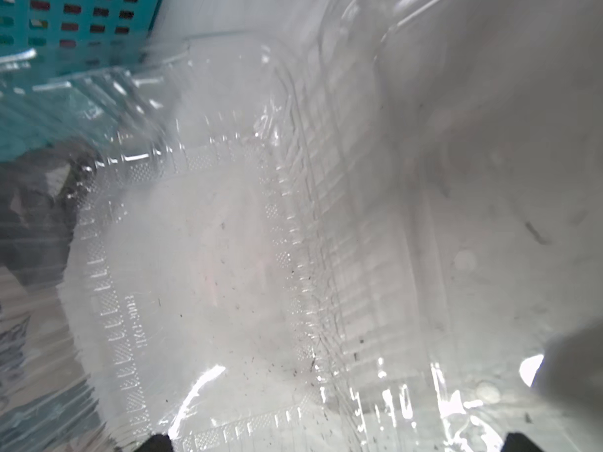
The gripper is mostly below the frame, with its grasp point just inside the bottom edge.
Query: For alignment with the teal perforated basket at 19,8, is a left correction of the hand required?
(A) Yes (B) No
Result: A
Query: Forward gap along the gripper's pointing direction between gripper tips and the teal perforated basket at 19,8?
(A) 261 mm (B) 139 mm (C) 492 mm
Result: B
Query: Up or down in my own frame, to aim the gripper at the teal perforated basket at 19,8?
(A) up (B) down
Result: A
